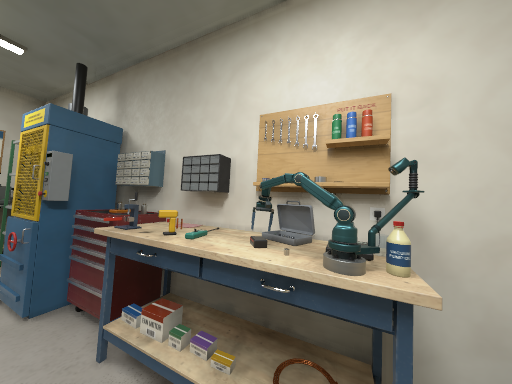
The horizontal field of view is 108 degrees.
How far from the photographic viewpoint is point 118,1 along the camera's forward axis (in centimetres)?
158.2

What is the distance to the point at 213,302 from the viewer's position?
1604 mm

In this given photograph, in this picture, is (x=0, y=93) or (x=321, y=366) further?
(x=0, y=93)

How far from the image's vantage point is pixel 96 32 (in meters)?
1.899

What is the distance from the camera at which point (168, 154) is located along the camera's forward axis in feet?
6.449

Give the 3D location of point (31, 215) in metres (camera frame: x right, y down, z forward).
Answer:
(-2.089, 0.219, 1.747)

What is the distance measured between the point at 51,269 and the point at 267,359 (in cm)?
213.2

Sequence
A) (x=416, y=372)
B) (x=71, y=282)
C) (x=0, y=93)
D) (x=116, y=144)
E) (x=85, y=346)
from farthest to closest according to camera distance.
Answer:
(x=0, y=93) > (x=116, y=144) > (x=71, y=282) > (x=85, y=346) > (x=416, y=372)

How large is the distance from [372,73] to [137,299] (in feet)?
8.298

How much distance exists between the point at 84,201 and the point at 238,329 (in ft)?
6.616

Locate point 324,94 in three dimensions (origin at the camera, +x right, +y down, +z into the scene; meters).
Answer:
(0.485, -0.690, 1.328)

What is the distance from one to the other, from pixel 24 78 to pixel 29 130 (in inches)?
68.19

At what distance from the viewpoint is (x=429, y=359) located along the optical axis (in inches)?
39.41

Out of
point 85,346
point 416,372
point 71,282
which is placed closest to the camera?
point 416,372

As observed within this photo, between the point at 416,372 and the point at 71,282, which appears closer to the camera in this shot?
the point at 416,372

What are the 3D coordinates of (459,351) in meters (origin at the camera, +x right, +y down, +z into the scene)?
(1.035, 0.811, 0.955)

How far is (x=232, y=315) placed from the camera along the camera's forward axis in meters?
1.458

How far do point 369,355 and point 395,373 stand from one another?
2.251 feet

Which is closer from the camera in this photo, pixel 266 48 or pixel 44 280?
pixel 266 48

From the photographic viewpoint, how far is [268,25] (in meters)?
1.560

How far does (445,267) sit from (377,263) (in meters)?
0.533

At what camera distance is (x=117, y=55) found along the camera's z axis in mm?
2198

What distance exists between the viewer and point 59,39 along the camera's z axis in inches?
79.13
